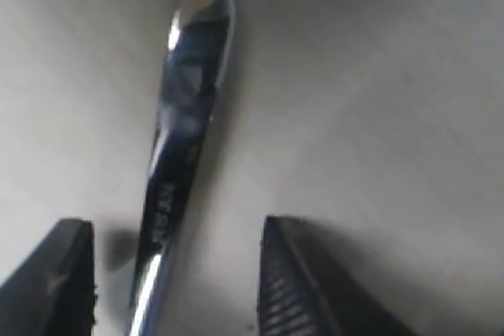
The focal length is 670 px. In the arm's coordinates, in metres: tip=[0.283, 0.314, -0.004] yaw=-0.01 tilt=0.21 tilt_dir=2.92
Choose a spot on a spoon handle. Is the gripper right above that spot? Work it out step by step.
Spoon handle: pixel (181, 122)
Spot straight below the gripper: (181, 259)
Error right in the picture ≈ 0.000 m
Error up in the picture ≈ 0.026 m
Picture right, in the arm's axes = (cos(yaw), sin(yaw)) = (cos(-0.01), sin(-0.01)) = (1.000, -0.010)
Picture up, in the arm's axes = (-sin(yaw), cos(yaw)) = (0.010, 1.000)
Move = error right · picture right + error up · picture up = 0.000 · (1.000, -0.010) + 0.026 · (0.010, 1.000) = (0.000, 0.026) m
New position = tip + move = (0.283, 0.314) + (0.000, 0.026) = (0.283, 0.340) m
Length of the move = √(0.000² + 0.026²) = 0.026 m
Lined up (within 0.02 m)? 0.026 ≥ 0.02, so no
